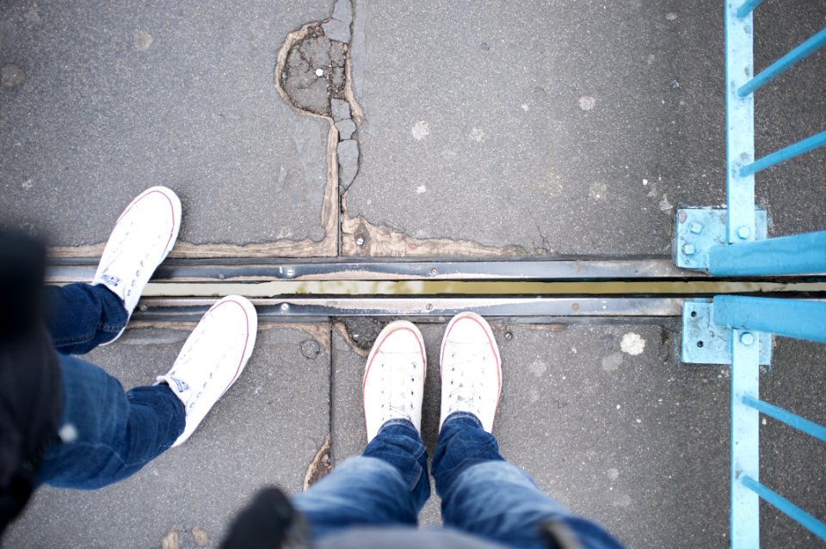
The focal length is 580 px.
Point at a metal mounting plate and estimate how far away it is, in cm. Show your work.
Pixel: (711, 336)
Edge pixels: (682, 324), (771, 360)
Span in pixels = sqrt((771 - 682)^2 + (360 - 324)^2) = 96 px
Physical span ≈ 16.1 cm
Distance from the camera = focal length * physical span / span in pixels = 580 * 16.1 / 96 = 97.3 cm
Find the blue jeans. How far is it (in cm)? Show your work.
Pixel: (101, 397)
Edge pixels: (79, 284), (117, 480)
Span in pixels = sqrt((117 - 79)^2 + (480 - 284)^2) = 200 px
Physical span ≈ 26.8 cm
Distance from the camera = focal length * physical span / span in pixels = 580 * 26.8 / 200 = 77.7 cm
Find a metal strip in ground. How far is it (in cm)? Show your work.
Pixel: (418, 310)
Edge pixels: (138, 310), (681, 305)
Span in pixels = sqrt((681 - 138)^2 + (310 - 305)^2) = 543 px
Physical span ≈ 94.5 cm
Distance from the camera = focal length * physical span / span in pixels = 580 * 94.5 / 543 = 100.9 cm
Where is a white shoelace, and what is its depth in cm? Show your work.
Pixel: (466, 385)
Edge pixels: (463, 410), (470, 351)
Span in pixels = sqrt((470 - 463)^2 + (410 - 351)^2) = 59 px
Physical span ≈ 9.8 cm
Distance from the camera = focal length * physical span / span in pixels = 580 * 9.8 / 59 = 96.3 cm
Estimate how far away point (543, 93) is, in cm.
101.1
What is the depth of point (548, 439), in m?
0.998
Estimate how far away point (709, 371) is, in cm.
99.5
